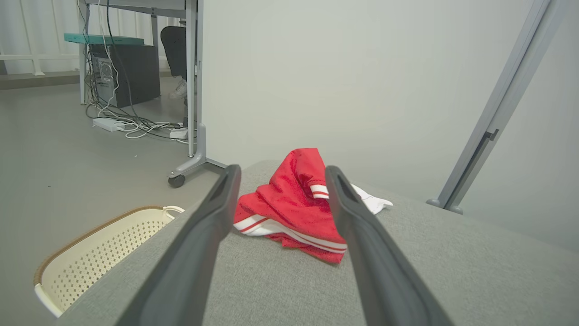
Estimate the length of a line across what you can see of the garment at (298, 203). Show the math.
True size ≈ 15.2 cm
Opposite edges: (284, 247), (317, 149)
Size in pixels = √((317 − 284)² + (247 − 149)²) = 103 px
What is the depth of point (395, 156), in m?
0.738
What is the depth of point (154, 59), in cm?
216.0
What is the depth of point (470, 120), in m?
0.619
